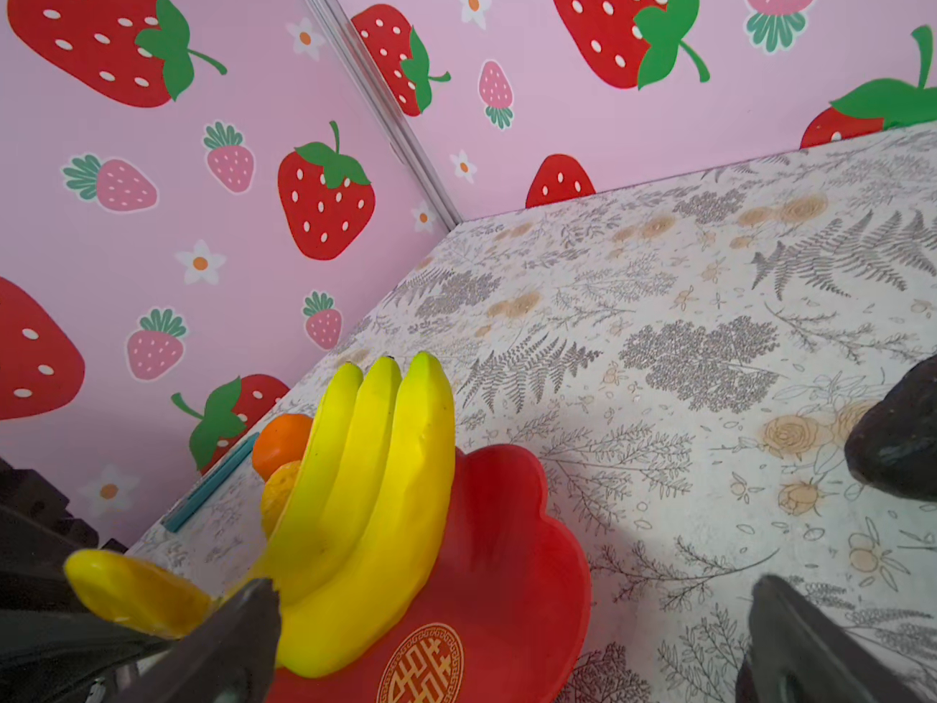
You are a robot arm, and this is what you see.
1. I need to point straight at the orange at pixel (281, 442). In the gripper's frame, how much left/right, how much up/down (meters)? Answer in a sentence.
Go 0.233m left and 0.212m down.
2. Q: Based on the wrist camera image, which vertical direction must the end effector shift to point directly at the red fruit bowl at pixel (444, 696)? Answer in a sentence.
Go down.
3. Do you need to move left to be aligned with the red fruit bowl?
Yes
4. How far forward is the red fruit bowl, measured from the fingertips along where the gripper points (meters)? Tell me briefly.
Looks like 0.085m.
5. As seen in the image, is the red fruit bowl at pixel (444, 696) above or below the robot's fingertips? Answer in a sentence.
The red fruit bowl at pixel (444, 696) appears below the robot's fingertips in the image.
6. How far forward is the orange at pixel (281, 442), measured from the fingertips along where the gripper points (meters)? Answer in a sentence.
The orange at pixel (281, 442) is 0.315m ahead.
